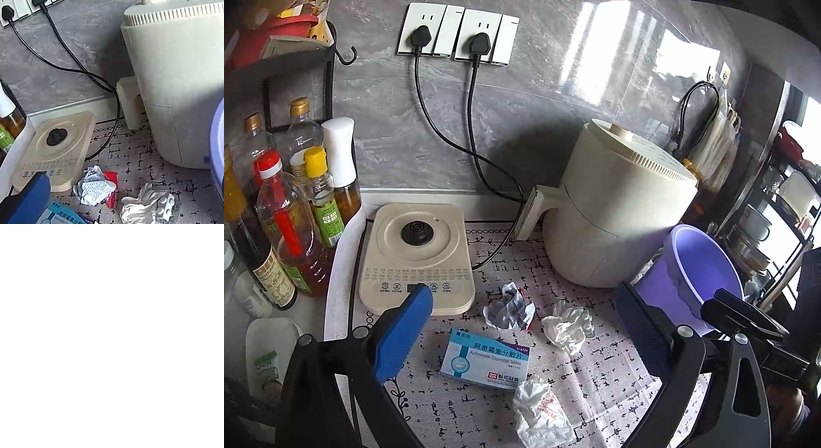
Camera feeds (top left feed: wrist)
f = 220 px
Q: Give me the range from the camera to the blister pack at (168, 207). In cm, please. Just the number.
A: 27.7
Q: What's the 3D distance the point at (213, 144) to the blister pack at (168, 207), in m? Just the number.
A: 0.162
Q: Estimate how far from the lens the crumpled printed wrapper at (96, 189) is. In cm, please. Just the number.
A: 31.3
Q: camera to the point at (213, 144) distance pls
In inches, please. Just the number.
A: 6.2
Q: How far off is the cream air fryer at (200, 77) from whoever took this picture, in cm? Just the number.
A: 22.4
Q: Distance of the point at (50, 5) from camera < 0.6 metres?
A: Yes
